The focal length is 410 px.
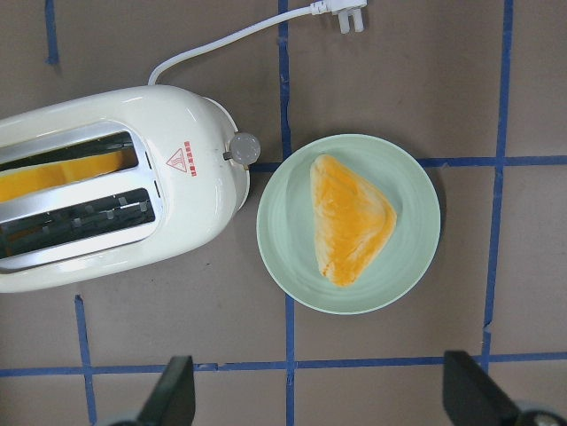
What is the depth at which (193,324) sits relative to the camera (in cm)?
47.9

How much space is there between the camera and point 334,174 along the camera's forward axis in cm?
41.6

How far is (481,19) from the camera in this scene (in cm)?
42.4

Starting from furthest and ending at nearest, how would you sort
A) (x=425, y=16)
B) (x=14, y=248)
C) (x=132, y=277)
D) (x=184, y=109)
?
(x=132, y=277) > (x=425, y=16) > (x=14, y=248) > (x=184, y=109)

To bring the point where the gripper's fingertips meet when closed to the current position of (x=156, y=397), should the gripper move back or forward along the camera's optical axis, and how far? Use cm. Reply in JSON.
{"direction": "back", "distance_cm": 4.4}

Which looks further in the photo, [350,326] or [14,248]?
[350,326]

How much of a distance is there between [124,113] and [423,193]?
0.304 metres

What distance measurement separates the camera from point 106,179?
0.983ft

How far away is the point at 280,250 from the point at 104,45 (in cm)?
28.5

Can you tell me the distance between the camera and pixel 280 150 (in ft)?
1.463

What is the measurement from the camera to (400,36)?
1.399ft

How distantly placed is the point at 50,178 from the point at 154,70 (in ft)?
0.718

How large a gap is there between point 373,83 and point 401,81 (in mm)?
30

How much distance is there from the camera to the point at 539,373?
493 mm

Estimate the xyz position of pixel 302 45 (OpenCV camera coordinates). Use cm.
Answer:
(1.5, -17.2, 42.7)

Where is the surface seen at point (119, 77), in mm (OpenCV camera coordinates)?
(-178, -140, 431)

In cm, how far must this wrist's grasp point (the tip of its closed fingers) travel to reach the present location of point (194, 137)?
19.0

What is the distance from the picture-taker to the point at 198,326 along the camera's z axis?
480mm

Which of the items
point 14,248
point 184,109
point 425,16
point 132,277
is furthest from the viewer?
point 132,277

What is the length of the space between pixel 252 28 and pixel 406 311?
0.355 meters

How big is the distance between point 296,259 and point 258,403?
18.9cm

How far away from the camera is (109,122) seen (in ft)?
0.953

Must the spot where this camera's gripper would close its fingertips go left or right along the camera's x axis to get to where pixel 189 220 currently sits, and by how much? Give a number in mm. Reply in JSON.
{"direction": "left", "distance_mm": 84}

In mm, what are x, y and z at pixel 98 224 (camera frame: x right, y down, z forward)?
(-167, 13, 360)

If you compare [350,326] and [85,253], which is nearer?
[85,253]

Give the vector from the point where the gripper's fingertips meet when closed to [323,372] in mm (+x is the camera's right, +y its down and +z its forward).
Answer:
(32, 134, 331)

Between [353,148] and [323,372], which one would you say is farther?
[323,372]
